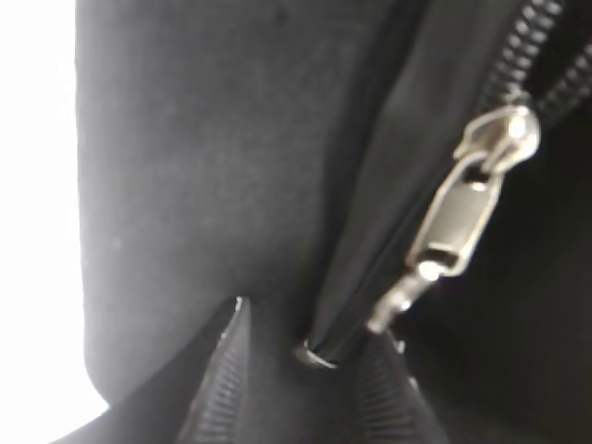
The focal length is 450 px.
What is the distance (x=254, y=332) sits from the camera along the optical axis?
0.12 meters

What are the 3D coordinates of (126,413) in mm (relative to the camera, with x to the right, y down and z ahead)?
(-26, 31, 69)

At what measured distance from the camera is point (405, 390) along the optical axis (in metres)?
0.08

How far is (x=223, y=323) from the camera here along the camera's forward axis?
0.10m

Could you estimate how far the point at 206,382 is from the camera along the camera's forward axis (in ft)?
0.26

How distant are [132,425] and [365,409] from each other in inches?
2.45

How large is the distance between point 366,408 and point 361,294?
2.9cm

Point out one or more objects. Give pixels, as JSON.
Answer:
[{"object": "zipper", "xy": [520, 44]}]

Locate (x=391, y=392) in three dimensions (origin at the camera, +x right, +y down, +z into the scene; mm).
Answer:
(18, 36, 89)

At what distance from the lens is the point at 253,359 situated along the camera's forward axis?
127 mm

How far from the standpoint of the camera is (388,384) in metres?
0.09

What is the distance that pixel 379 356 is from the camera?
0.321 ft

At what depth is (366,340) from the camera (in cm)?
10.8
